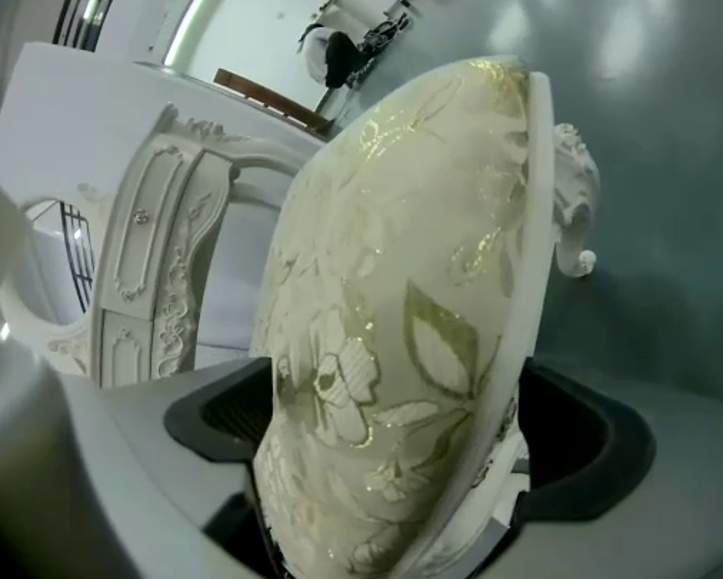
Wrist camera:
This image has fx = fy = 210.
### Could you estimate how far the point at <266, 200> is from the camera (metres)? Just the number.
0.813

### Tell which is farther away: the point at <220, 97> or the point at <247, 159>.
point at <220, 97>

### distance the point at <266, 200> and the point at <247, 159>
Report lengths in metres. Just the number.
0.362

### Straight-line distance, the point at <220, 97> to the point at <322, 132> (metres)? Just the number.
1.698

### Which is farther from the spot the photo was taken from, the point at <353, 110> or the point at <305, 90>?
point at <305, 90>

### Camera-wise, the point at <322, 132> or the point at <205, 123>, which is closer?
point at <205, 123>

